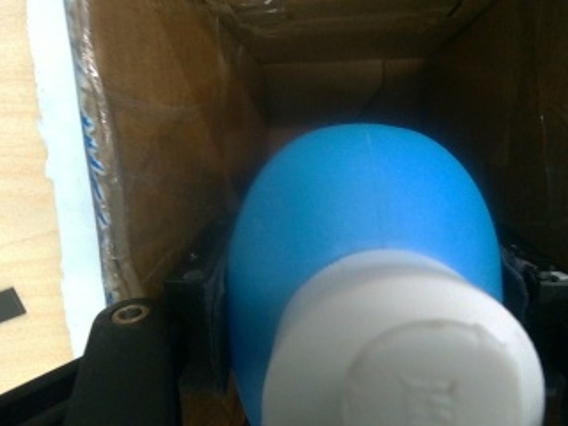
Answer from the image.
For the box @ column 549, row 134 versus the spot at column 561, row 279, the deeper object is the box @ column 549, row 134.
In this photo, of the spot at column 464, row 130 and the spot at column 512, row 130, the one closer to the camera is the spot at column 512, row 130.
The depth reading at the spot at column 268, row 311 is 0.079m.
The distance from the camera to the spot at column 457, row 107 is 0.159m.
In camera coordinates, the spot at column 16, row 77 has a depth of 0.252m.
